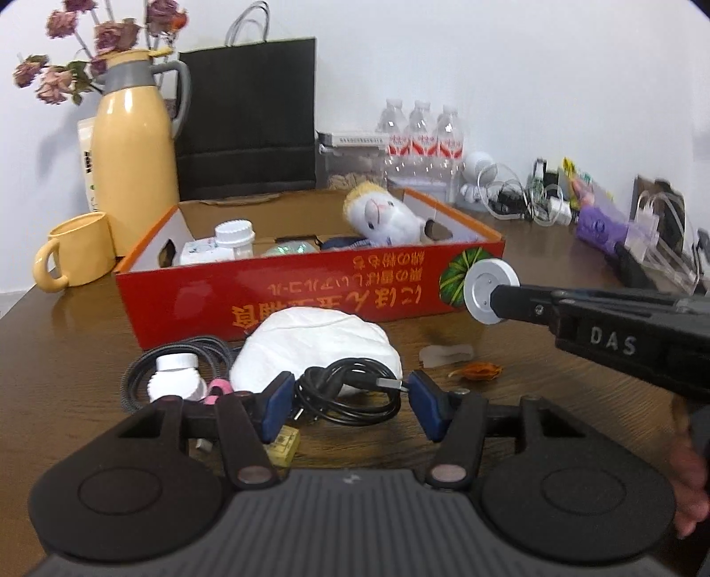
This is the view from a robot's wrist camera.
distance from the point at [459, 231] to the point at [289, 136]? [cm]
33.7 cm
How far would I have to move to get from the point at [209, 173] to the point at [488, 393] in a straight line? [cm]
53.0 cm
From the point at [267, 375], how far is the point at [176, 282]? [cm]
9.6 cm
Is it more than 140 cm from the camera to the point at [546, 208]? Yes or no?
no
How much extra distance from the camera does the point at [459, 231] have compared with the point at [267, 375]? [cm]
15.5 cm
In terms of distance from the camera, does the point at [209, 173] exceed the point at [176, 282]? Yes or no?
yes
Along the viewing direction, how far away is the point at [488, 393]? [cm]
20.5 cm
